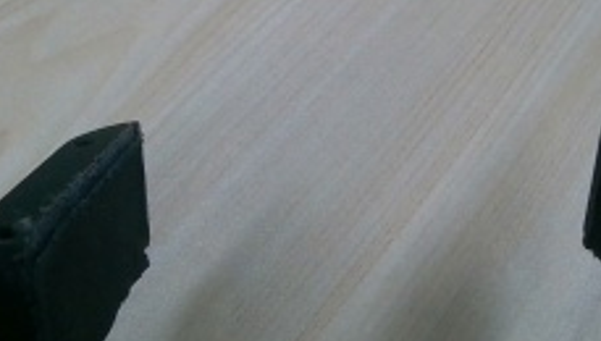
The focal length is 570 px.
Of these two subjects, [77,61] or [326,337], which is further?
[77,61]

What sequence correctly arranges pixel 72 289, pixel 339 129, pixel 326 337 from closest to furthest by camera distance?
1. pixel 72 289
2. pixel 326 337
3. pixel 339 129

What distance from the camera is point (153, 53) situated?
0.151 meters

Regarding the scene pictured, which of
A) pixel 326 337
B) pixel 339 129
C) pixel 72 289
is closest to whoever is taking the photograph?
pixel 72 289

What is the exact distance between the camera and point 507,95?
5.78 inches

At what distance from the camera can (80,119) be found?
5.60 inches

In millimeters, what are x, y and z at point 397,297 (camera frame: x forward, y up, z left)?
(124, -27, -21)

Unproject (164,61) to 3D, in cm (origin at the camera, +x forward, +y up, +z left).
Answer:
(15.0, 2.9, 3.6)

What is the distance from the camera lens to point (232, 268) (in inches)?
4.99

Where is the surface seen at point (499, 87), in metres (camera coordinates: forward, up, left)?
(0.148, 0.022, -0.053)

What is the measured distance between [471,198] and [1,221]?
0.100m

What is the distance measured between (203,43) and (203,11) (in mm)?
11

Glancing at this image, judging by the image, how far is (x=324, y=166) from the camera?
137 mm

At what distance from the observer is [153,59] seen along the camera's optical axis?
150mm

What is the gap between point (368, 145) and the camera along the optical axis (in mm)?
140

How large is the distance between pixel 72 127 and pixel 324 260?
70mm

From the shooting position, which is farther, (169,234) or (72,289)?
(169,234)

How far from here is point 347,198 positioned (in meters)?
0.134

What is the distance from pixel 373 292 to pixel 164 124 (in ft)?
0.211

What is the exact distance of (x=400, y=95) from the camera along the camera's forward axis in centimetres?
14.6

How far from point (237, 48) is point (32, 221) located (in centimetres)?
9.4

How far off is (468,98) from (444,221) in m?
0.036
